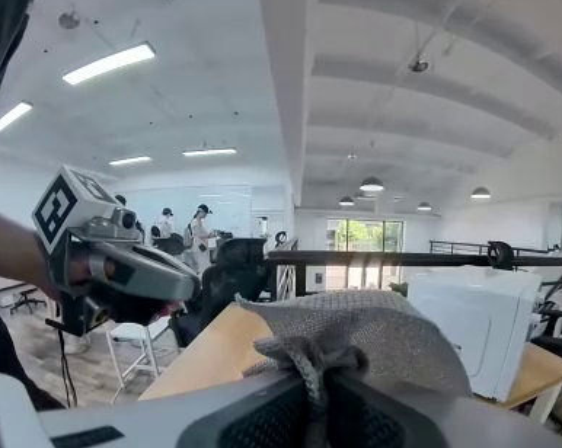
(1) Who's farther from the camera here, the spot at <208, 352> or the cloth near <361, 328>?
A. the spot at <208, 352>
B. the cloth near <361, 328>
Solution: A. the spot at <208, 352>
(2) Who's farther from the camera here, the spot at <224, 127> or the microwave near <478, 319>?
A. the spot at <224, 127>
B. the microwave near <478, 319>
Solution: A. the spot at <224, 127>
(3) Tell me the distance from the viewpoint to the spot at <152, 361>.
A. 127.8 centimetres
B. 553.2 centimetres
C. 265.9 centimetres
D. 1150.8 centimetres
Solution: A. 127.8 centimetres
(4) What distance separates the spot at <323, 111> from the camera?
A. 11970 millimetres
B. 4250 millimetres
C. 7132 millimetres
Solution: B. 4250 millimetres
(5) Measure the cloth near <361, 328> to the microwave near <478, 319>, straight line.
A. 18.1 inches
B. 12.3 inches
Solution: A. 18.1 inches
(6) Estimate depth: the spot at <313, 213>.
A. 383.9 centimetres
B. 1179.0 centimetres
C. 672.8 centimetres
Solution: C. 672.8 centimetres
